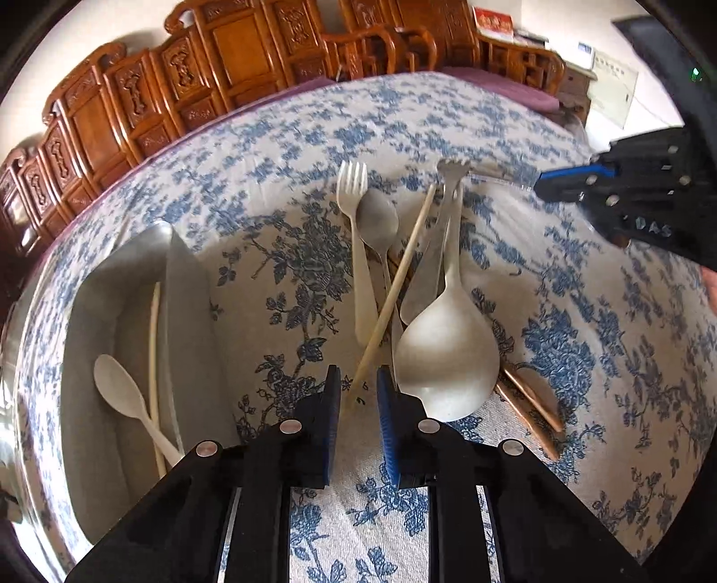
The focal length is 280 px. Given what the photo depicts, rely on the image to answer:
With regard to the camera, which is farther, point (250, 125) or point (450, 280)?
point (250, 125)

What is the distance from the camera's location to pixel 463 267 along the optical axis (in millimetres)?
172

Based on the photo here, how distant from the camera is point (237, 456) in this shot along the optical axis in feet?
0.214

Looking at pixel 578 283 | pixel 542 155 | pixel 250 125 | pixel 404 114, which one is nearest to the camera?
pixel 578 283

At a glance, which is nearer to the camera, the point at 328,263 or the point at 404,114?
the point at 328,263

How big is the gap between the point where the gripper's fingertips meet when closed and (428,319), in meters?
0.045

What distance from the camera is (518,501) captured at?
0.149 feet

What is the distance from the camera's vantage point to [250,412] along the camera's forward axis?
0.138 m

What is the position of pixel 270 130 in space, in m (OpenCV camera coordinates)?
(-0.129, -0.258, 0.334)

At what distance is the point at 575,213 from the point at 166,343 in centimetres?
32.3

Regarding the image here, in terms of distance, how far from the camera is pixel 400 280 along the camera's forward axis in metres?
0.163

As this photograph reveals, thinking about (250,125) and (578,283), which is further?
(250,125)

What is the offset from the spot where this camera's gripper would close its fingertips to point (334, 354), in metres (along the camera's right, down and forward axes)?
(-0.013, -0.008, 0.021)

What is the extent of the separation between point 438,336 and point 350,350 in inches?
2.00

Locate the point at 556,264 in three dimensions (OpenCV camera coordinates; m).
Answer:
(0.147, -0.030, 0.164)

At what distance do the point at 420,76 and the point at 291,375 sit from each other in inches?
25.76

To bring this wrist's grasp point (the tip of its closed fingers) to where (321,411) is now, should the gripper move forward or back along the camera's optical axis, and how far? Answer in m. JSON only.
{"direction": "back", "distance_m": 0.044}

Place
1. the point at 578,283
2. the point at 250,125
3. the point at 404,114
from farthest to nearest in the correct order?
the point at 250,125 → the point at 404,114 → the point at 578,283

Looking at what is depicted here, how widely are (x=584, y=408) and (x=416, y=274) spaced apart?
137 mm

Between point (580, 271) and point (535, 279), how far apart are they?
49mm

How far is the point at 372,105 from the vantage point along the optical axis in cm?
34.5

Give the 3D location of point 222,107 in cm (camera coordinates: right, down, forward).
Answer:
(-54.1, -79.2, 79.3)

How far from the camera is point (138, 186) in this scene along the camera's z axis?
1.116ft

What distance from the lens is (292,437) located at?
7.2cm

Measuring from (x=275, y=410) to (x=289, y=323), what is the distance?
5.4cm

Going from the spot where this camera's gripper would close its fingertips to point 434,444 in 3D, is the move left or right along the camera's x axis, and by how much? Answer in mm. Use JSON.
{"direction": "right", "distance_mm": 22}

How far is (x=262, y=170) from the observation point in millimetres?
268
